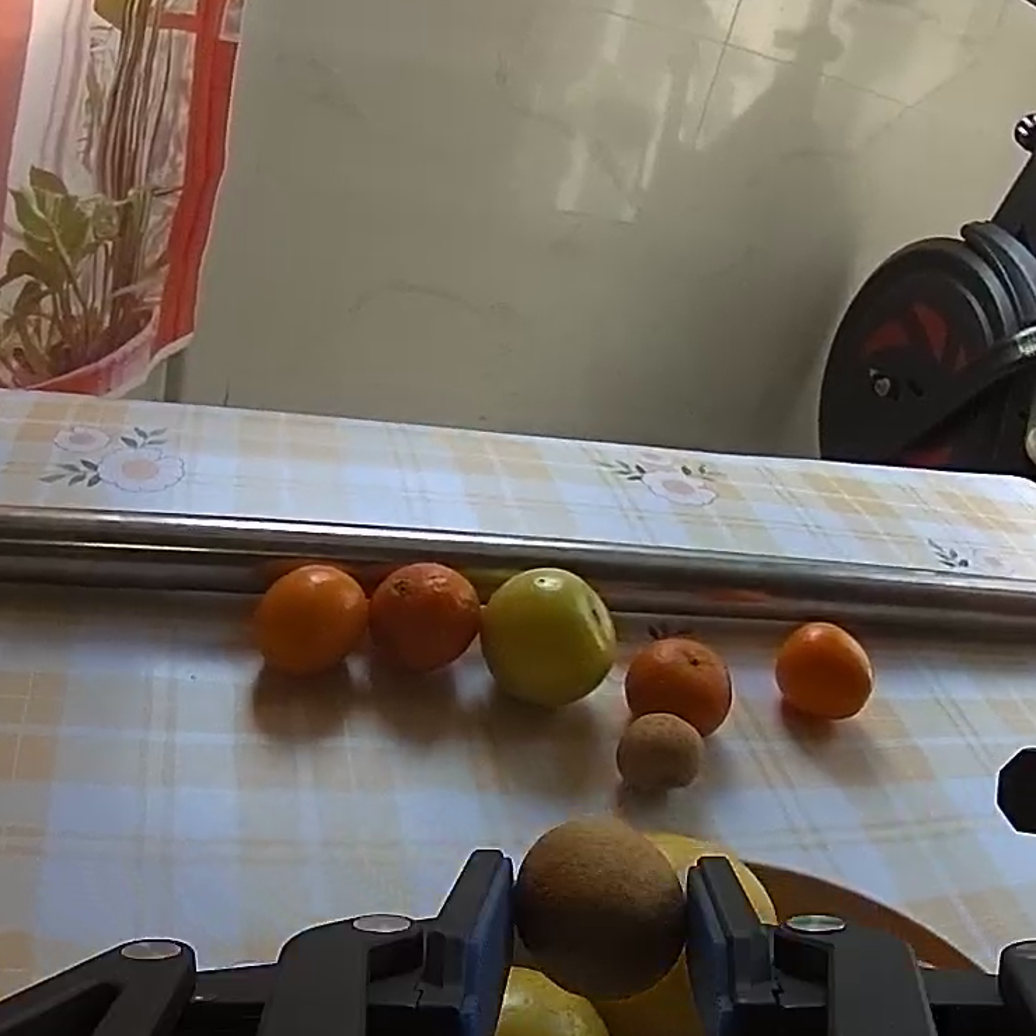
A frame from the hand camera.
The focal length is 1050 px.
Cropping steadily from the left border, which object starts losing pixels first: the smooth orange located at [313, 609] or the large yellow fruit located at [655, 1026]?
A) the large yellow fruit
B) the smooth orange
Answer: B
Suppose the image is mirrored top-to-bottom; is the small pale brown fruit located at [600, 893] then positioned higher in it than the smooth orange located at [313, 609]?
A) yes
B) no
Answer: A
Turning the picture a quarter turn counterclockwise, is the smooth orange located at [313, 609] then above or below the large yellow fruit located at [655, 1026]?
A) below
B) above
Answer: A
